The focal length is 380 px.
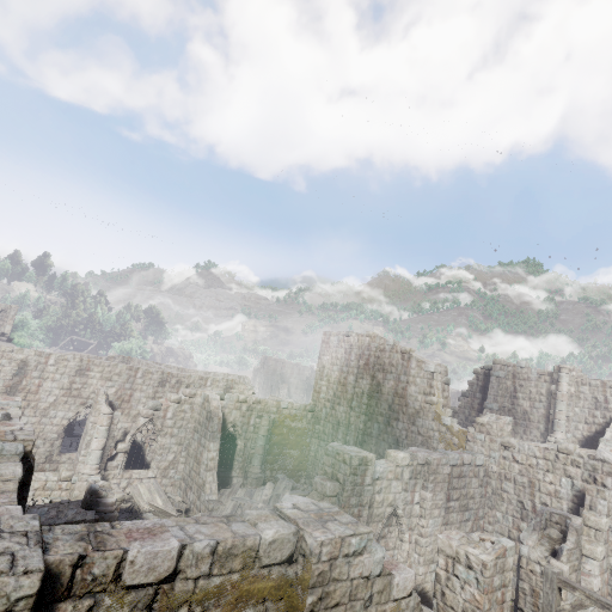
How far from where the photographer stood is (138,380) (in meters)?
26.6

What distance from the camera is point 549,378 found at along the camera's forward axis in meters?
26.1

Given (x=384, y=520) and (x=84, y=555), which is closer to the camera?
(x=84, y=555)

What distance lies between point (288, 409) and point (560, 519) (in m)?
19.1

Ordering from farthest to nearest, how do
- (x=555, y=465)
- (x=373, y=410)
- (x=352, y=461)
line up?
(x=373, y=410), (x=555, y=465), (x=352, y=461)

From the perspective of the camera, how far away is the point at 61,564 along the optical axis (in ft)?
14.5

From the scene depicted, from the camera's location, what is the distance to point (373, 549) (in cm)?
705

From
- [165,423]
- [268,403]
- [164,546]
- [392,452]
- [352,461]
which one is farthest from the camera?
[268,403]

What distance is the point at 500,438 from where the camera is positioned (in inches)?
740

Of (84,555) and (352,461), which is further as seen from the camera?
(352,461)

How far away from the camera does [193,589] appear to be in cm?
520

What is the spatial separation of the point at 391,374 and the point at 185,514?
14.4 meters

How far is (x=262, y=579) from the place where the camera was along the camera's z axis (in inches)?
227

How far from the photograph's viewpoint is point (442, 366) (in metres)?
23.8

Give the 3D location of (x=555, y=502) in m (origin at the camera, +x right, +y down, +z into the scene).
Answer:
(10.97, 8.67, 16.42)

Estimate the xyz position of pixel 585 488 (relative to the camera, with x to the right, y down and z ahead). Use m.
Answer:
(11.79, 7.72, 15.65)

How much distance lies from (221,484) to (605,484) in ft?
69.0

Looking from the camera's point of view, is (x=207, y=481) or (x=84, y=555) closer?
(x=84, y=555)

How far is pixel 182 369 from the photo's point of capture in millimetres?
38317

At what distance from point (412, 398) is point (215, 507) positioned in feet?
41.4

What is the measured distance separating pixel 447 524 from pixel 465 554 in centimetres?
849

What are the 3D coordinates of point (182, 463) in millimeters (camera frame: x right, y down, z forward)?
(-7369, 9582, 24141)

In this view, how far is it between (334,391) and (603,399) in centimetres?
1784
